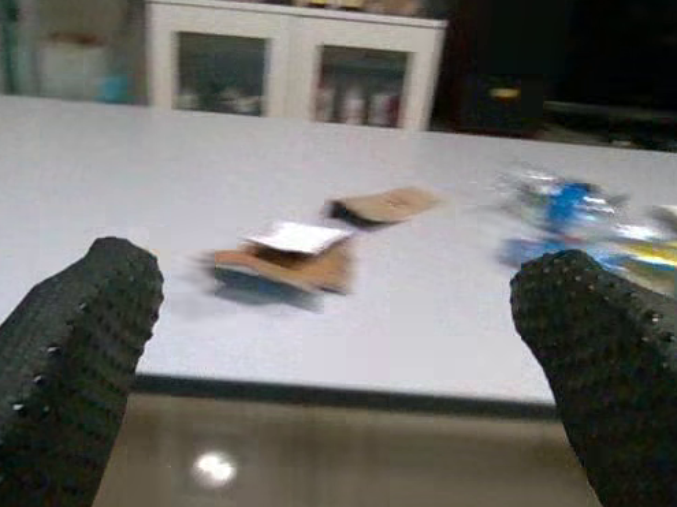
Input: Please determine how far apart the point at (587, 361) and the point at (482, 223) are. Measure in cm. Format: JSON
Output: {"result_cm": 48.5}
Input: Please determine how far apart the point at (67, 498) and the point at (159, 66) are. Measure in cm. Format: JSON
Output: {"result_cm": 134.4}
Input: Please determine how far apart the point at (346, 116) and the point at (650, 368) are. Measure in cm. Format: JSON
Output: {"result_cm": 135.9}
